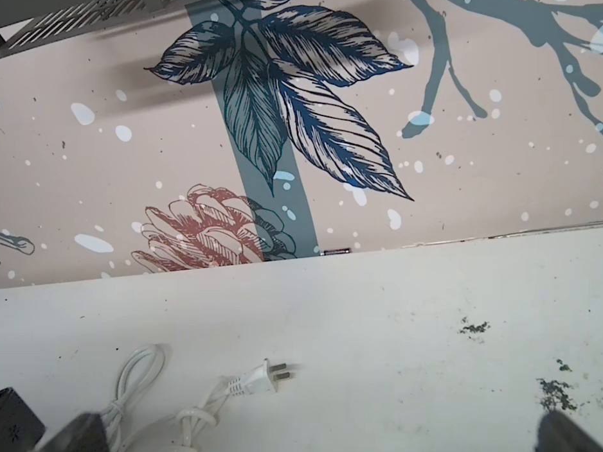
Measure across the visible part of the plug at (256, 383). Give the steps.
Actual size: about 5.7 cm
Endpoints: (236, 395), (287, 365)
Size in pixels = sqrt((287 - 236)^2 + (395 - 365)^2) = 59 px
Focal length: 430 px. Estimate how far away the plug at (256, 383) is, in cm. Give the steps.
Depth = focal length * actual size / size in pixels = 430 * 5.7 / 59 = 41.5 cm
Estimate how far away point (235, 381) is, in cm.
43.6
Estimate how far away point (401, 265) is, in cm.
53.4
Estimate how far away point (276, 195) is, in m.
0.61
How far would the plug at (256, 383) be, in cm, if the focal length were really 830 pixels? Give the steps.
Depth = focal length * actual size / size in pixels = 830 * 5.7 / 59 = 80.2 cm
